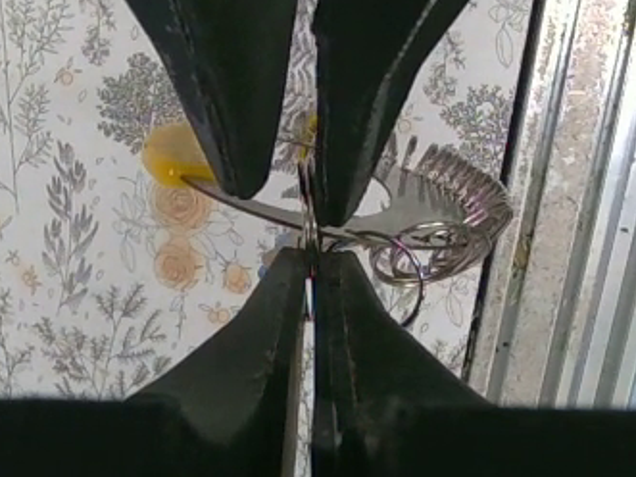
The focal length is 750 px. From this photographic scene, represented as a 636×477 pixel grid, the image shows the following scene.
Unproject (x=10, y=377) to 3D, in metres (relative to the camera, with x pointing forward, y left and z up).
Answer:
(0.504, 0.203, -0.091)

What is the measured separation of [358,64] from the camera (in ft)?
0.307

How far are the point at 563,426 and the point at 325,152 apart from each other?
0.084 metres

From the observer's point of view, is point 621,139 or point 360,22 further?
point 621,139

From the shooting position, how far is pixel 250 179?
0.133 meters

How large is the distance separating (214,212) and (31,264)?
0.420ft

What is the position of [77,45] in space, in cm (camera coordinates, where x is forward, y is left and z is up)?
(43.6, 14.3, 11.5)

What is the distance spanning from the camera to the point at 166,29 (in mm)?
99

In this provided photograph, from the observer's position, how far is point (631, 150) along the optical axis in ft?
1.302

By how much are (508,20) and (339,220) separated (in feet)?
0.981

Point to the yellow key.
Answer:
(170,156)

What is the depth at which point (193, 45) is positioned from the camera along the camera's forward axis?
0.101m

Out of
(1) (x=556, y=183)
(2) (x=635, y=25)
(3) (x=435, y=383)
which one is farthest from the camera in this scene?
(1) (x=556, y=183)

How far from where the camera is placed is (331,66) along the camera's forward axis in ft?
0.313

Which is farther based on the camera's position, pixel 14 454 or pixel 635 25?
pixel 635 25

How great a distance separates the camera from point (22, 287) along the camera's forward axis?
48.5cm

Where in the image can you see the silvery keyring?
[446,212]

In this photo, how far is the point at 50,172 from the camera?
0.460m

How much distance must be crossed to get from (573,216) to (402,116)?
4.31 inches
